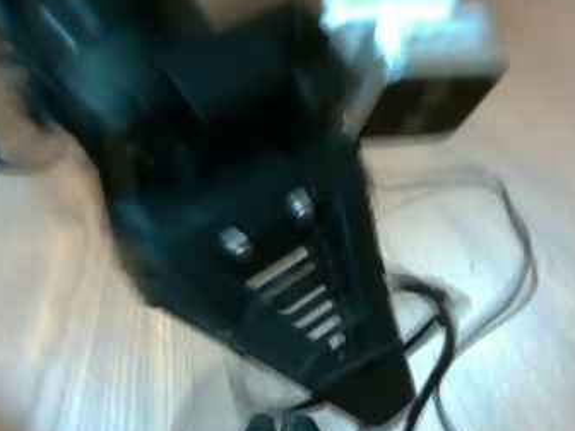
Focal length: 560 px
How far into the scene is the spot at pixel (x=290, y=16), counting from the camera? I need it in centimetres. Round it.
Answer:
The camera sees the spot at pixel (x=290, y=16) at a depth of 15 centimetres.
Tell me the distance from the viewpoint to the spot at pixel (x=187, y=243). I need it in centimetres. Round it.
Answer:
In this image, the depth of the spot at pixel (x=187, y=243) is roughly 14 centimetres.
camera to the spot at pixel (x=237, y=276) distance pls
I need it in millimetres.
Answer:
The camera sees the spot at pixel (x=237, y=276) at a depth of 147 millimetres.
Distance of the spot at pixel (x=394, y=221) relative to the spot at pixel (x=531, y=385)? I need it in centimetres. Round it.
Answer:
Straight-line distance, the spot at pixel (x=531, y=385) to the spot at pixel (x=394, y=221): 18 centimetres.
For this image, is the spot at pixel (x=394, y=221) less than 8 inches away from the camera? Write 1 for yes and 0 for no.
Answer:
0
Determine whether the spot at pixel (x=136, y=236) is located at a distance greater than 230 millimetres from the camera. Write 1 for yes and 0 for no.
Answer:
0
